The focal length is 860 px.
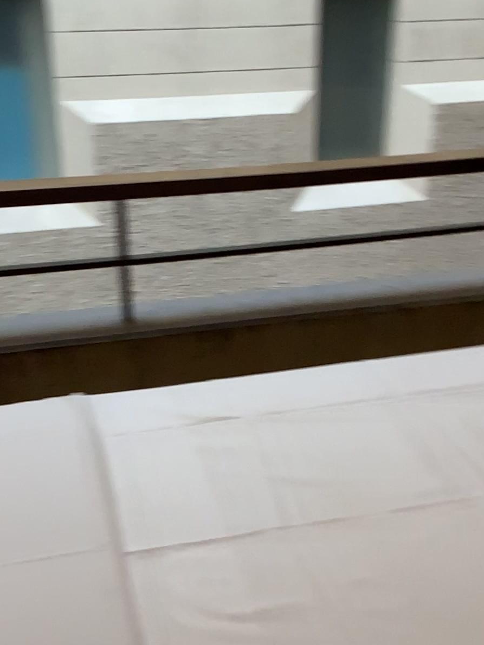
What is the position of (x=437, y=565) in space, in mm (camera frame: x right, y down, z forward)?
(272, 337, 1197)

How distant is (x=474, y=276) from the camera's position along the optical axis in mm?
2940

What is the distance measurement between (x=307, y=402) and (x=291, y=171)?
1.16m

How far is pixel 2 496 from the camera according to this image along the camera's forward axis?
1351 mm

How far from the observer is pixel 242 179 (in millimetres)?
2547

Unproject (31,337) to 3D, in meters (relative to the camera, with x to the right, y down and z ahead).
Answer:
(-0.61, 0.04, 2.51)

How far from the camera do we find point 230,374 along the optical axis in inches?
101

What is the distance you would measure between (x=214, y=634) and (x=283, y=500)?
31 cm

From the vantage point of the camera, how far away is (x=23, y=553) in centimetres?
122

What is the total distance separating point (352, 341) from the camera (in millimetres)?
2705

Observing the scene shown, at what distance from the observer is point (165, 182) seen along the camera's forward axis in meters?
2.50

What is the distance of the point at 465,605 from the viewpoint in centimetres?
112

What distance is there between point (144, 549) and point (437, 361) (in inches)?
31.3

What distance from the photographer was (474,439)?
1505 mm

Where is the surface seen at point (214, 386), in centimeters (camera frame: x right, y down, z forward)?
(-5, 13, 169)

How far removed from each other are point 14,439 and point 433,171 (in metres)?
1.69
